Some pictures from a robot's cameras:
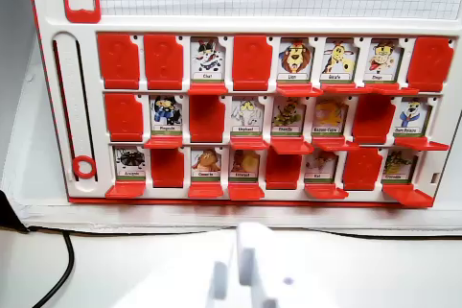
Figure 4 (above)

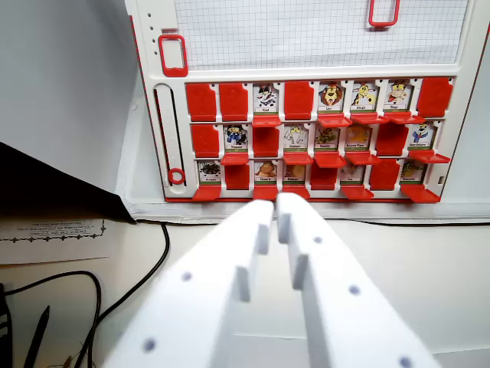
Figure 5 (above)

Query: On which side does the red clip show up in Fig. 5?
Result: left
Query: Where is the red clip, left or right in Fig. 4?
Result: right
